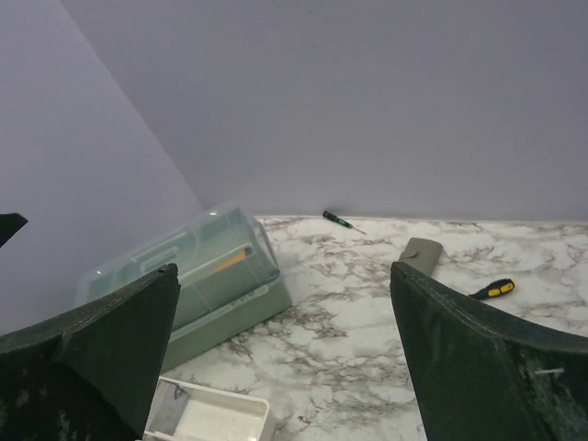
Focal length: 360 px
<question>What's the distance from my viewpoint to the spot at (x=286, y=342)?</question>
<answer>about 741mm</answer>
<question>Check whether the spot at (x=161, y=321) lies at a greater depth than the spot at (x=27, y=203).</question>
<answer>nope</answer>
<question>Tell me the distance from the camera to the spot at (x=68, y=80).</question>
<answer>about 818mm</answer>
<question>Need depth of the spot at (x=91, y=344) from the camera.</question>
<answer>about 86mm</answer>
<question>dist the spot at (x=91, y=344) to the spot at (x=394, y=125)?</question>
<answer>about 715mm</answer>
